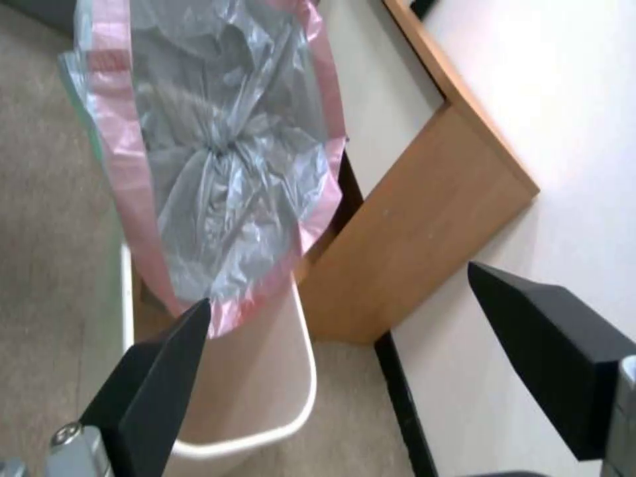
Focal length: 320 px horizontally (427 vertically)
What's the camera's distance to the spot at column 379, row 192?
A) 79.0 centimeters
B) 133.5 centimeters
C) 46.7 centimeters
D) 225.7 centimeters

C

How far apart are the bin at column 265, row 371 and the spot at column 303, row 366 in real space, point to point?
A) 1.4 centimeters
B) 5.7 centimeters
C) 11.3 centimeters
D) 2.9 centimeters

B

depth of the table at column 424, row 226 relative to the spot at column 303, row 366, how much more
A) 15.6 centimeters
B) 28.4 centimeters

B

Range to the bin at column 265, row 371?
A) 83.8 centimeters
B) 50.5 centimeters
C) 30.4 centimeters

C

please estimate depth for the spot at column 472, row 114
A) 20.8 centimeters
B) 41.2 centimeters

B

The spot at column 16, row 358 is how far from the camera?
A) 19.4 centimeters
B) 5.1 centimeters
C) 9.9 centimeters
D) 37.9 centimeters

D

